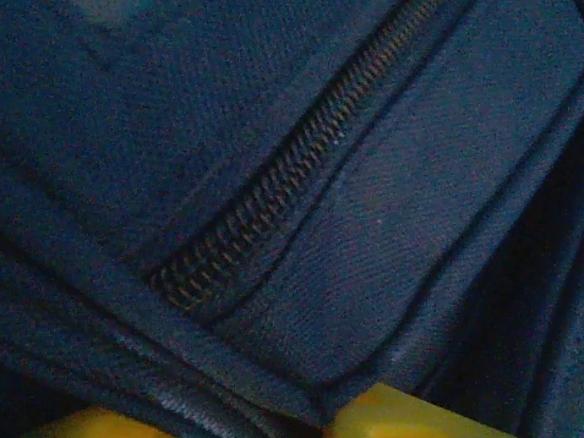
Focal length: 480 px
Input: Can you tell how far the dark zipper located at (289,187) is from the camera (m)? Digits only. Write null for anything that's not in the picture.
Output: 0.083
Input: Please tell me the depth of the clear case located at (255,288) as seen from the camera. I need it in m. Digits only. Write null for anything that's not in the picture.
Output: null
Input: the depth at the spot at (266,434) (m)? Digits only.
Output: 0.076
